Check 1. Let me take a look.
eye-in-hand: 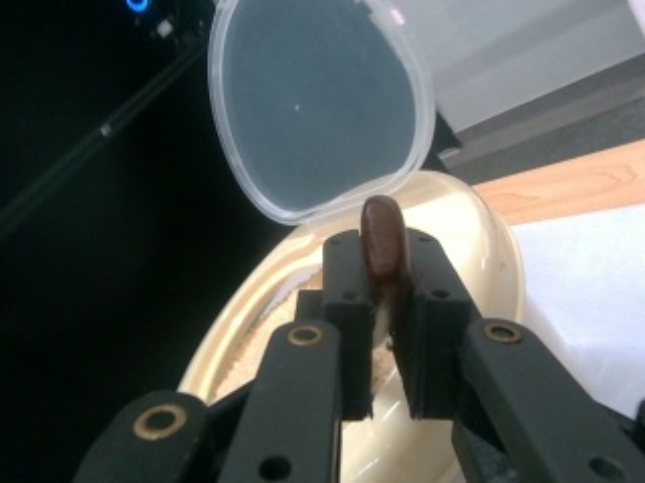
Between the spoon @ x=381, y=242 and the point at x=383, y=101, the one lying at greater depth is the point at x=383, y=101.
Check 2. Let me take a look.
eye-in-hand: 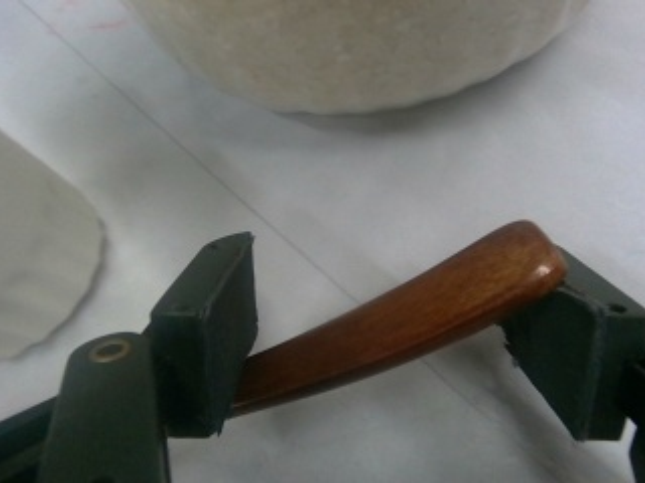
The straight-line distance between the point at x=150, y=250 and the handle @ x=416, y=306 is 10 cm.
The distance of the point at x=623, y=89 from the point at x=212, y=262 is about 13 cm.
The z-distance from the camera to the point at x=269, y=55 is 11 cm.
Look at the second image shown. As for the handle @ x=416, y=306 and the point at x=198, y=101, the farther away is the point at x=198, y=101.
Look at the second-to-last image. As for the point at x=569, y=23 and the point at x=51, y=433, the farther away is the point at x=569, y=23.
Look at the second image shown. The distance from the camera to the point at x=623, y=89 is 13 cm.
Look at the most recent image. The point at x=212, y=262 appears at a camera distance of 8 cm.
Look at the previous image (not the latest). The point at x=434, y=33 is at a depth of 178 cm.
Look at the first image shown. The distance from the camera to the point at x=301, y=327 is 7 cm.
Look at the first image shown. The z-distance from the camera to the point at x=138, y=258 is 122 cm.
